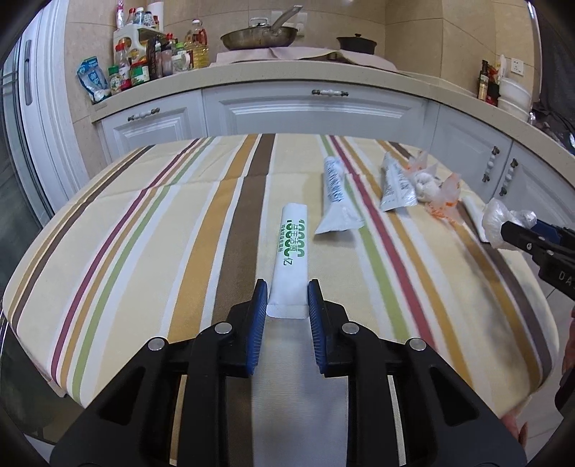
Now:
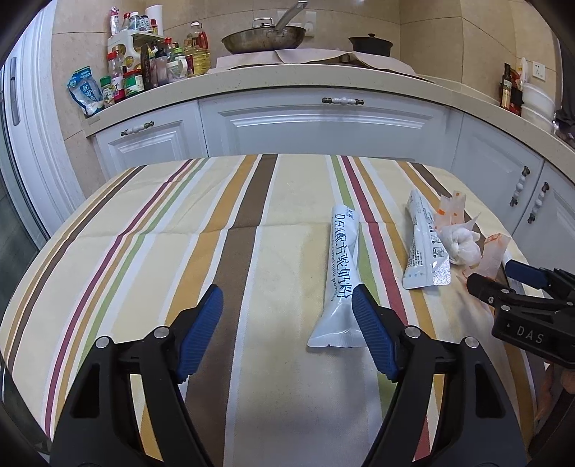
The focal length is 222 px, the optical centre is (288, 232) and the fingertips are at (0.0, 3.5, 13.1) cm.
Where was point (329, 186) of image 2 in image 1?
[320, 152]
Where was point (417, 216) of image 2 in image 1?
[388, 166]
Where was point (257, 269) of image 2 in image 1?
[270, 198]
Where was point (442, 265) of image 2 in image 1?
[409, 194]
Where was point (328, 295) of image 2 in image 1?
[326, 208]
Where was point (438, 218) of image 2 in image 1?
[407, 172]
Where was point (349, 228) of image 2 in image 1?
[338, 169]
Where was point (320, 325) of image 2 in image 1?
[323, 222]
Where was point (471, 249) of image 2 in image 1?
[433, 186]
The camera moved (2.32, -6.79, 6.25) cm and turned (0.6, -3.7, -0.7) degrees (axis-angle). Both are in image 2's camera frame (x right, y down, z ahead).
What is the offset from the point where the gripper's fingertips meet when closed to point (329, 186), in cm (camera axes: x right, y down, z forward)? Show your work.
Same point in image 1: (320, 152)
Lens distortion: too large to triangulate
Depth ≈ 29.5 cm
Right of the camera ≈ 5.6 cm
Down from the camera ≈ -6.3 cm
From the fingertips = (right, down, depth) - fingertips = (5.6, -6.3, 29.5) - (0.0, 3.5, 13.1) = (5.6, -9.8, 16.4) cm
Between the fingers? no
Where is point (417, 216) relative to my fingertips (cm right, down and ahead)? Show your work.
Same point in image 1: (388, 166)
Lens distortion: too large to triangulate
Depth ≈ 19.3 cm
Right of the camera ≈ 12.7 cm
Down from the camera ≈ -1.5 cm
From the fingertips = (right, down, depth) - fingertips = (12.7, -1.5, 19.3) - (0.0, 3.5, 13.1) = (12.7, -5.0, 6.2) cm
Between the fingers? no
